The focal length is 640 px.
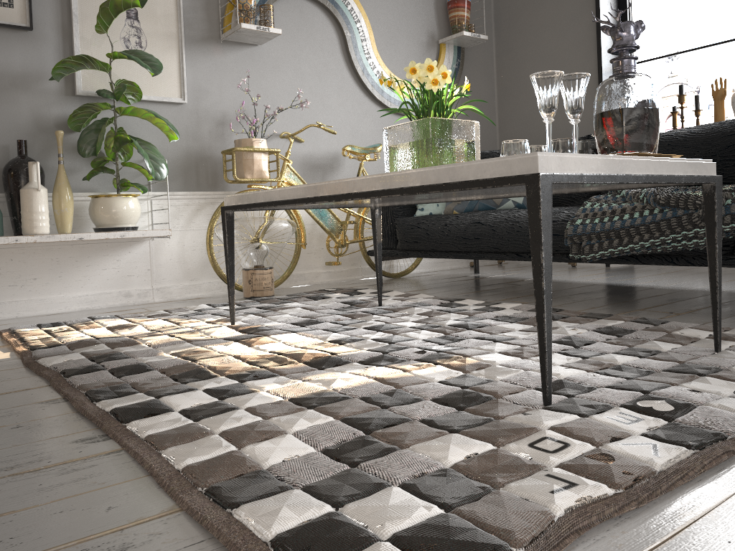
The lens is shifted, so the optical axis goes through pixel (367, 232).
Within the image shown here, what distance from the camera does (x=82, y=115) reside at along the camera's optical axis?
3.17 metres

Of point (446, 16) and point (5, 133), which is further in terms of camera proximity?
point (446, 16)

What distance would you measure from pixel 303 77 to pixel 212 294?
1.48 metres

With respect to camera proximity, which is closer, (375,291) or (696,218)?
(696,218)

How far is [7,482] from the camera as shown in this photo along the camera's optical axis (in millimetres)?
1010

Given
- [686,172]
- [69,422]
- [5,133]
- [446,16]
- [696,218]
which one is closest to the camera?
[69,422]

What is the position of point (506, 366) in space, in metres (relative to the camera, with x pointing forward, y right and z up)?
(1.55, 0.34, -0.33)

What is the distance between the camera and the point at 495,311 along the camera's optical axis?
2473 millimetres

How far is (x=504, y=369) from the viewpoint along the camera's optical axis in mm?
1514

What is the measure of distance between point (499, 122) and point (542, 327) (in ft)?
13.5

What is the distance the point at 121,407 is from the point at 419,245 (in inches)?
86.7

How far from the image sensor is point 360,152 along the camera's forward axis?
158 inches

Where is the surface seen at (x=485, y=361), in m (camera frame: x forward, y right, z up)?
(1.61, 0.30, -0.33)

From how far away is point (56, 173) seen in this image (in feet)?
10.4

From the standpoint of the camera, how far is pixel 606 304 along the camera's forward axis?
2625mm

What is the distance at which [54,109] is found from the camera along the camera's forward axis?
3.18m

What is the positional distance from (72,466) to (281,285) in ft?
9.31

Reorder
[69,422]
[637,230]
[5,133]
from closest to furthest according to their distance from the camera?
[69,422], [637,230], [5,133]

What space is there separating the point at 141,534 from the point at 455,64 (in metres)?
4.42

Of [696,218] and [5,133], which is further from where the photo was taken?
[5,133]

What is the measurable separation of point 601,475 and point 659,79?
39.4m

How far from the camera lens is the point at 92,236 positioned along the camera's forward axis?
2994mm

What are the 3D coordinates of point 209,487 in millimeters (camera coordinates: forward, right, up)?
(910, -227, -366)
